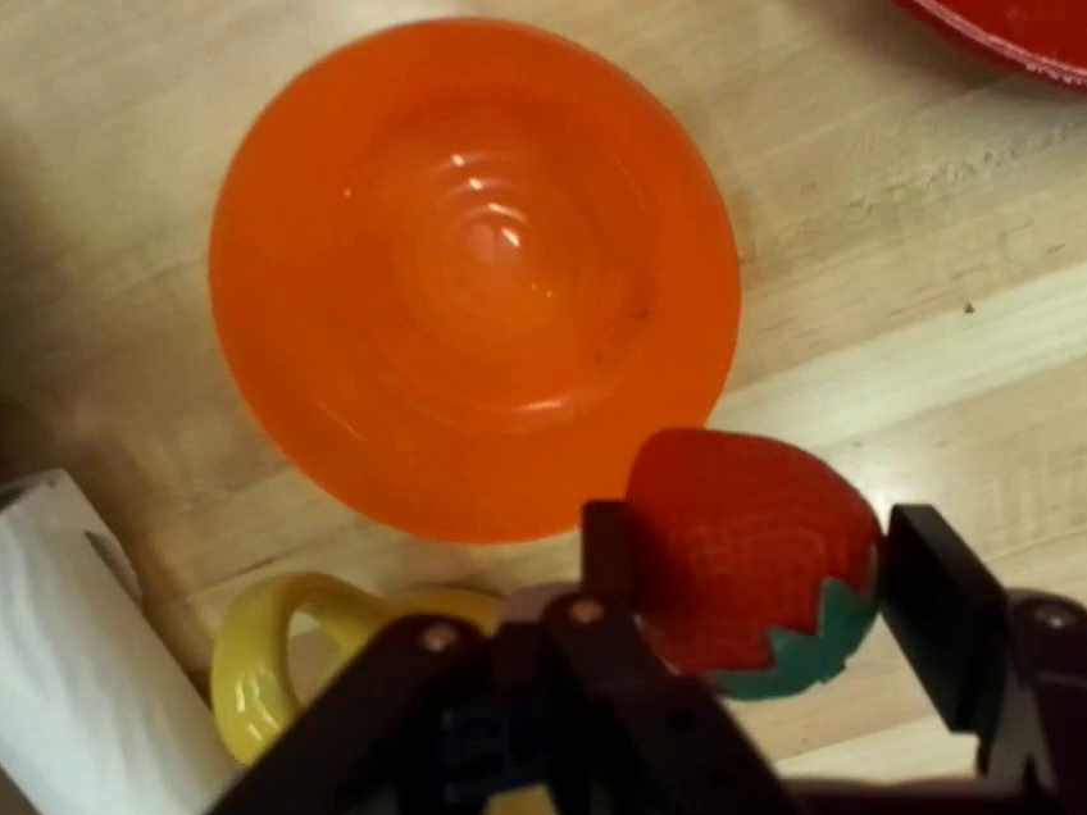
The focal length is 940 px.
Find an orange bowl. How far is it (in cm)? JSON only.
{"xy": [324, 333], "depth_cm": 25.5}
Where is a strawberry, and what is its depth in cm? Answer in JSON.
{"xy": [753, 551], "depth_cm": 14.8}
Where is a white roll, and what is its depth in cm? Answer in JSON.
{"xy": [50, 679], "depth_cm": 26.4}
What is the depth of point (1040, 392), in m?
0.27
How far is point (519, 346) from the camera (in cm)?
26.3
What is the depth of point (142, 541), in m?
0.30
